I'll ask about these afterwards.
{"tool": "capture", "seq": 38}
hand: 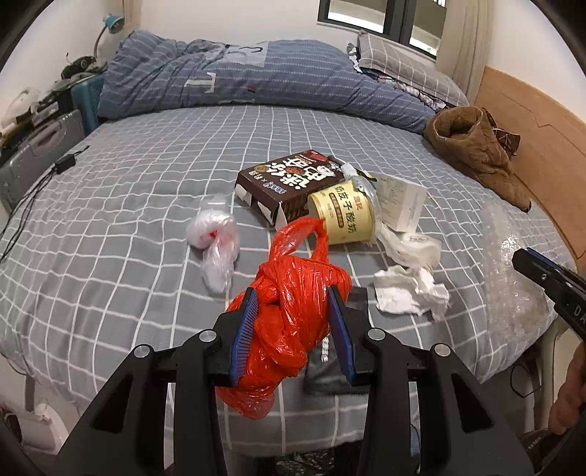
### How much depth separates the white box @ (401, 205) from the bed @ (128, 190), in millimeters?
46

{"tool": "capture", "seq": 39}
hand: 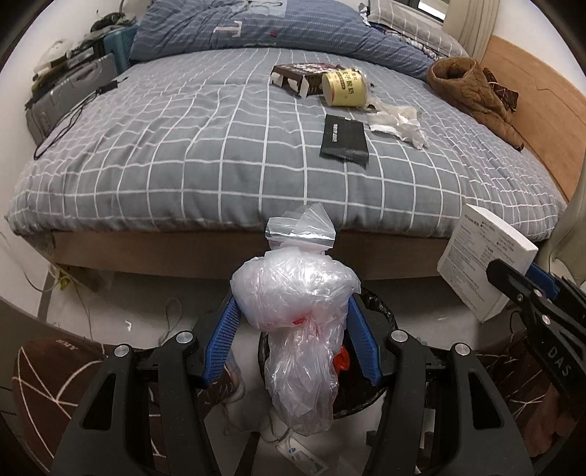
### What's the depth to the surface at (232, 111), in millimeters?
285

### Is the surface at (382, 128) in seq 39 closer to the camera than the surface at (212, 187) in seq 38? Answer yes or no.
yes

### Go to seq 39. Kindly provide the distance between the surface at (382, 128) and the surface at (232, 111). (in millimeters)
227

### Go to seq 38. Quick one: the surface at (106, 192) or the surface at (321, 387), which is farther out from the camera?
surface at (106, 192)

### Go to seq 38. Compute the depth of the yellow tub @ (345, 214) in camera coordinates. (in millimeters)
240

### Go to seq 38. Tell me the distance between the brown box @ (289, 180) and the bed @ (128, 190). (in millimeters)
285

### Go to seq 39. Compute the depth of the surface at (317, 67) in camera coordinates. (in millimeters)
363

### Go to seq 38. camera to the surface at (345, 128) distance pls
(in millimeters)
669

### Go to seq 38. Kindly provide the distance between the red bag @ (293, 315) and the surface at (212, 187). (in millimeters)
292

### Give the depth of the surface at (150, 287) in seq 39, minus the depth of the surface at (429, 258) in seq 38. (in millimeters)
419

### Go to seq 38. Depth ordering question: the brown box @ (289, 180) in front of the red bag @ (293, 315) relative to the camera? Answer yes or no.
no

